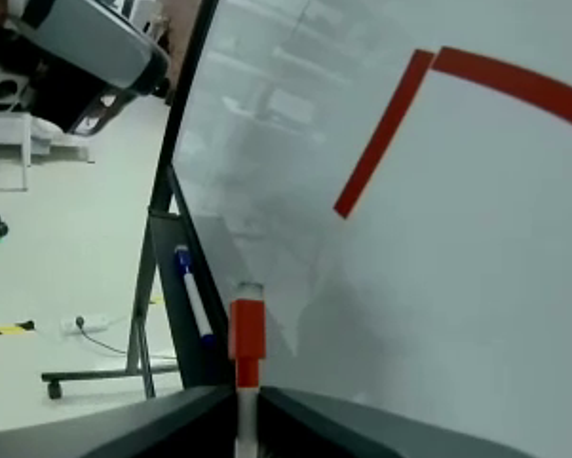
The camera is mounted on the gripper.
What distance separates point (451, 183) from the camera? Use a full sentence.
The distance between the lens and point (451, 183) is 9.5 centimeters.
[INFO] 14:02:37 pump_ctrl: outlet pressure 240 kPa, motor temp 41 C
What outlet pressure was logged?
240 kPa
what is distance of the whiteboard marker seen at (247, 424) to the camera
Use a full sentence.
The image puts the whiteboard marker seen at (247, 424) at a depth of 10.0 centimeters.
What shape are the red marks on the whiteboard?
They are long, narrow strips.
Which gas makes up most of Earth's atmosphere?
Nitrogen
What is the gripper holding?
A red and white marker
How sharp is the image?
Somewhat blurry and low-resolution
the depth at point (449, 413)? Use a full sentence.
The estimated depth of point (449, 413) from the camera is 8.3 centimeters.
